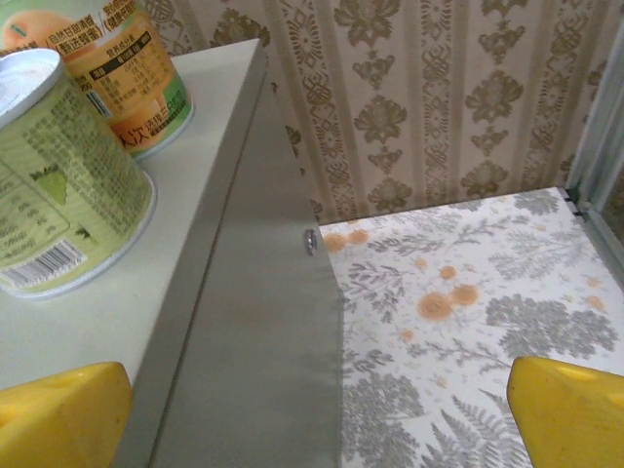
Operator: Which is closer: the surface at column 156, row 199, the surface at column 581, row 223?
Robot: surface at column 156, row 199
Operator: Given the surface at column 0, row 142 and the surface at column 132, row 39, return the one closer to the camera.
Robot: surface at column 0, row 142
Operator: Find out if the surface at column 63, row 329 is farther than 9 inches from the camera
(yes/no)
Robot: no
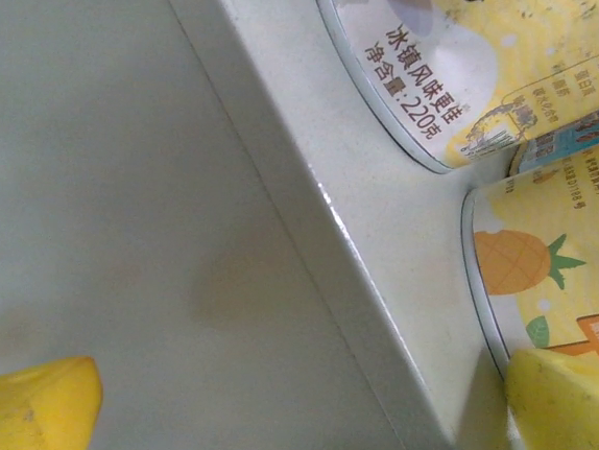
Operator: Which is closer: the surface at column 201, row 446, the surface at column 289, row 88?
Robot: surface at column 289, row 88
Operator: Find out if the surface at column 540, row 102 is farther than 2 inches from the camera
(yes/no)
Robot: yes
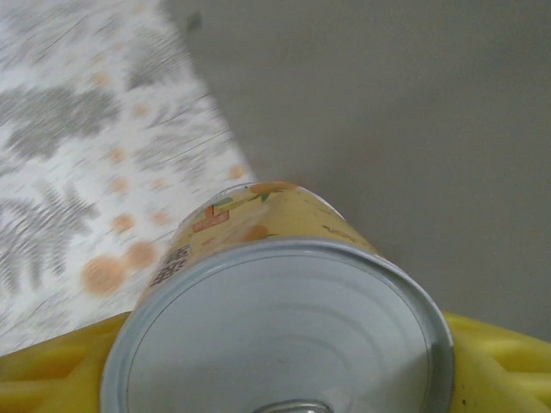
Operator: Which is closer: the surface at column 290, row 334, the surface at column 259, row 155?
Robot: surface at column 290, row 334
Operator: Find out if the surface at column 337, row 78 is farther than 20 inches from the camera
(yes/no)
Robot: no
